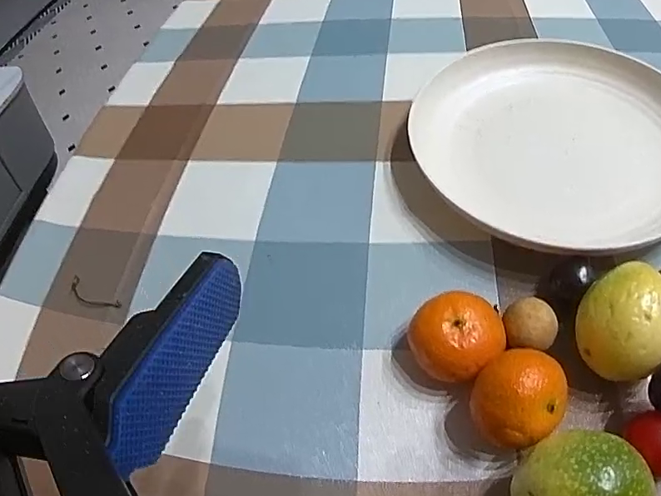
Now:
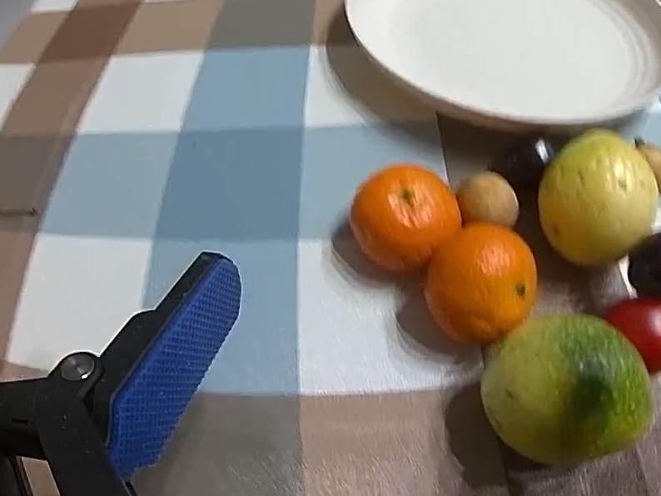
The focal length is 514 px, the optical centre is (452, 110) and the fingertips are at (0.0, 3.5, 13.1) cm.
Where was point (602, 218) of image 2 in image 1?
[628, 345]
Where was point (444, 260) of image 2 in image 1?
[487, 379]
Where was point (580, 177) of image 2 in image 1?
[611, 308]
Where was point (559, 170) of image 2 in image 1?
[593, 300]
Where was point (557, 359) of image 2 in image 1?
[571, 470]
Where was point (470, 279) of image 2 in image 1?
[507, 397]
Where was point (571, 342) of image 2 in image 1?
[586, 456]
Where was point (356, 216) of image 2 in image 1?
[413, 335]
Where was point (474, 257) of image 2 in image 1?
[512, 379]
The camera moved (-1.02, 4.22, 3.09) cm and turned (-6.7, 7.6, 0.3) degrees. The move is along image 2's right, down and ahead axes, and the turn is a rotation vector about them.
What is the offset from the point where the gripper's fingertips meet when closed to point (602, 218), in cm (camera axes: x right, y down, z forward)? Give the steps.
Same point in image 1: (628, 345)
Lens distortion: too large to triangulate
Estimated depth ≈ 22.2 cm
Right of the camera ≈ 6.8 cm
Down from the camera ≈ 4.9 cm
Offset = (right, down, depth) − fingertips = (6.8, 4.9, 22.2) − (0.0, 3.5, 13.1) = (6.8, 1.4, 9.1) cm
Would closing now pinch that exact spot? no
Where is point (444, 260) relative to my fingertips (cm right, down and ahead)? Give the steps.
Same point in image 1: (487, 379)
Lens distortion: too large to triangulate
Estimated depth ≈ 21.0 cm
Right of the camera ≈ -0.3 cm
Down from the camera ≈ 6.4 cm
Offset = (right, down, depth) − fingertips = (-0.3, 6.4, 21.0) − (0.0, 3.5, 13.1) = (-0.3, 2.9, 7.9) cm
Would closing now pinch that exact spot? no
